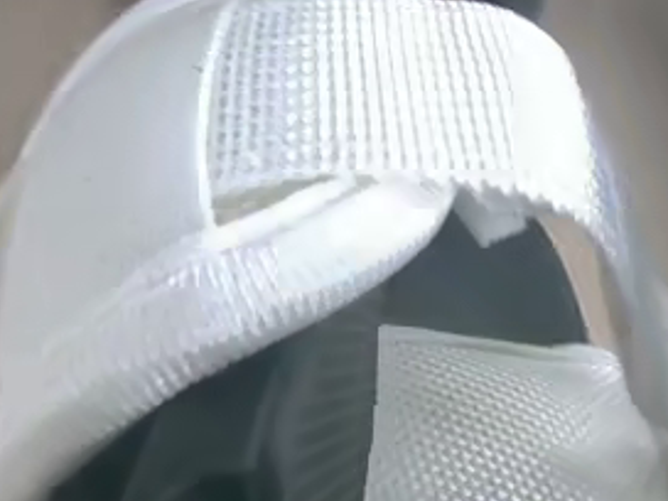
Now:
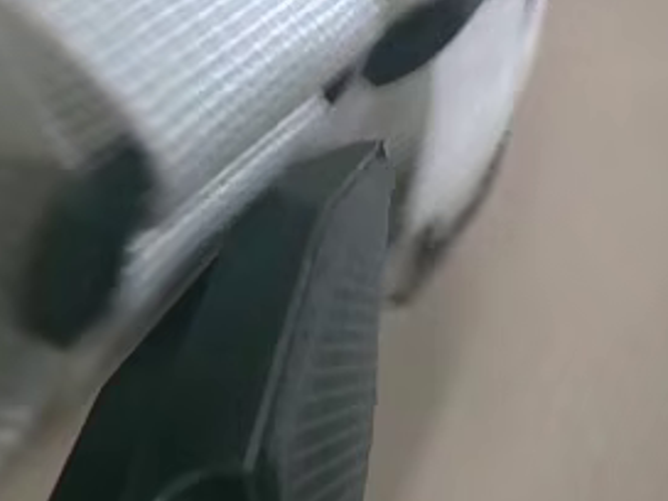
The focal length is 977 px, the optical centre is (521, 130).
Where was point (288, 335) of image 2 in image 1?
on the gripper
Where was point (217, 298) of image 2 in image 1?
on the gripper
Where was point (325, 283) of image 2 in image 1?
on the gripper
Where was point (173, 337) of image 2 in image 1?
on the gripper
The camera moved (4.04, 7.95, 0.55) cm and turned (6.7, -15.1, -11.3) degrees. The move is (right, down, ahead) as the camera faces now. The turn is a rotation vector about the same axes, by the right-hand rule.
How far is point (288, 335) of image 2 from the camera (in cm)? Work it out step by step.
Match in image 1: it moves with the camera, so can't triangulate
Estimated depth ≈ 6.4 cm
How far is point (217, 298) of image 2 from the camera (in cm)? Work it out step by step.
Match in image 1: it moves with the camera, so can't triangulate
Estimated depth ≈ 6.7 cm
